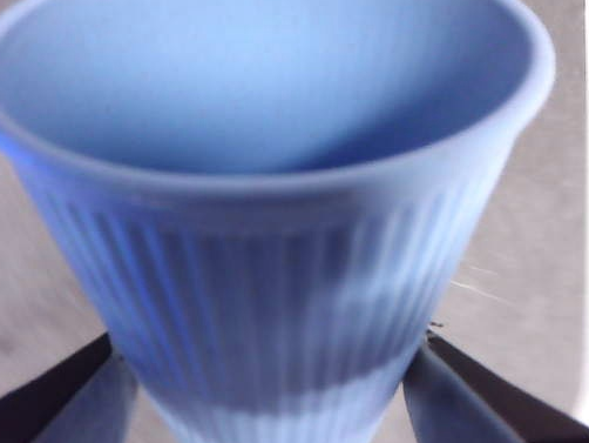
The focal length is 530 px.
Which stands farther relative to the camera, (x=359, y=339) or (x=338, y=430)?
(x=338, y=430)

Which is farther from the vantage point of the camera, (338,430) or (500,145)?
(338,430)

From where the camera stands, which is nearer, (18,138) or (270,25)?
(18,138)

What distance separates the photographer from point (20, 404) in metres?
0.084

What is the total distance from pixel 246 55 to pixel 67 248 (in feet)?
0.190

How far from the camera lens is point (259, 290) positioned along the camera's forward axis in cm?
6.5

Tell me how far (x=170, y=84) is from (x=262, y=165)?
2.9 cm

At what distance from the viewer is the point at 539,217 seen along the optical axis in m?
0.590

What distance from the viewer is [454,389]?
0.328 feet

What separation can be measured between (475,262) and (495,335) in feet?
0.331

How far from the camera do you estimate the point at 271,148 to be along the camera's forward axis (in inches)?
4.86

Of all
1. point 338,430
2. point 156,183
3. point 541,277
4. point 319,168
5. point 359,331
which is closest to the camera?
point 156,183

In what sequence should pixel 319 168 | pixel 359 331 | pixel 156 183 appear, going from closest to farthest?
pixel 156 183, pixel 359 331, pixel 319 168

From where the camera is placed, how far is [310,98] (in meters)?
0.116

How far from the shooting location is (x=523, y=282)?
58.9 centimetres

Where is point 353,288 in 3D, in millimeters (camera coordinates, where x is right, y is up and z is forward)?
(8, -9, 68)

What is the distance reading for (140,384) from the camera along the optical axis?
11.8 cm

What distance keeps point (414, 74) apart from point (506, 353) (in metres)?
0.555

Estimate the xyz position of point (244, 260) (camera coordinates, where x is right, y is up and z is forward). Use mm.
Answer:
(-6, -4, 61)

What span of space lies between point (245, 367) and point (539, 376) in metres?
0.684

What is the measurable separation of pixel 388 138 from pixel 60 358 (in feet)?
0.673

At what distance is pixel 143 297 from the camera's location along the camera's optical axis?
0.070m

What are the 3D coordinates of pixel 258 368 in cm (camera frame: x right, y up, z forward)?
(-0.5, -2.2, 7.8)
